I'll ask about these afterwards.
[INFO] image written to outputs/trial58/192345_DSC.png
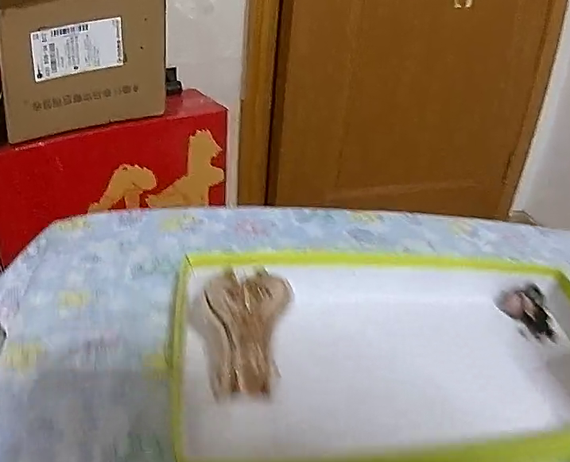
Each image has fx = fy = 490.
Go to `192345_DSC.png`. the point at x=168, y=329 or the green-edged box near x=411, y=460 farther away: the point at x=168, y=329
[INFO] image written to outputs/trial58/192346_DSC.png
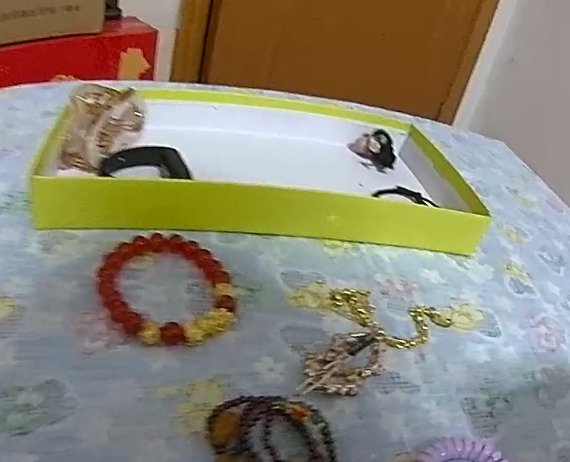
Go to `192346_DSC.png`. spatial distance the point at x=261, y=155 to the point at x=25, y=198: 17cm
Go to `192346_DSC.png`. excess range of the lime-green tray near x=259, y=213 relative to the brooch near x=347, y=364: 6cm
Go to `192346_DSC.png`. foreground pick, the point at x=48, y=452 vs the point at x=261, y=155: the point at x=48, y=452
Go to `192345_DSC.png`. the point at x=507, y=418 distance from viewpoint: 24cm
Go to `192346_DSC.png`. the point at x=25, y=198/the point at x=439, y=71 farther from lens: the point at x=439, y=71
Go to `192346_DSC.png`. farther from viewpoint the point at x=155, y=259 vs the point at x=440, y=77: the point at x=440, y=77
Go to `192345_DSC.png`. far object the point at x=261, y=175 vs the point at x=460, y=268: the point at x=261, y=175
